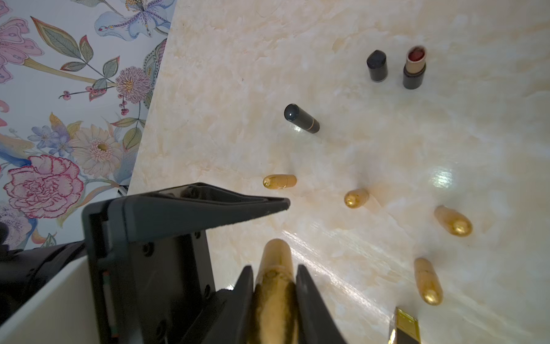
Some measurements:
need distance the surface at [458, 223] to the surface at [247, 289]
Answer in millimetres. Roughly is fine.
approximately 188 millimeters
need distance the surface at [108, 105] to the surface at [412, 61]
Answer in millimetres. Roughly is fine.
approximately 657 millimeters
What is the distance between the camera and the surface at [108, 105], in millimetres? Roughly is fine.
approximately 525 millimeters
